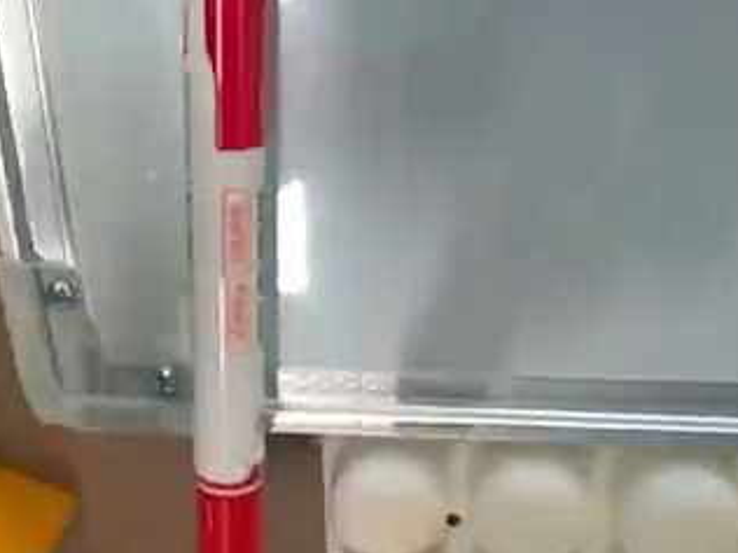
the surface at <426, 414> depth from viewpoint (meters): 0.20
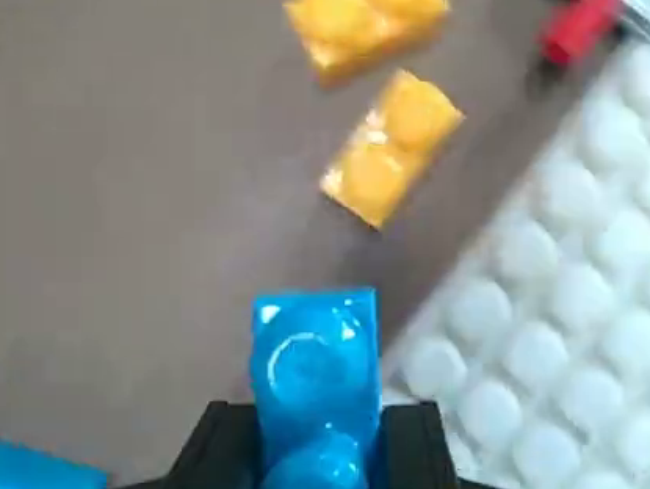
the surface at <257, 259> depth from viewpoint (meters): 0.30
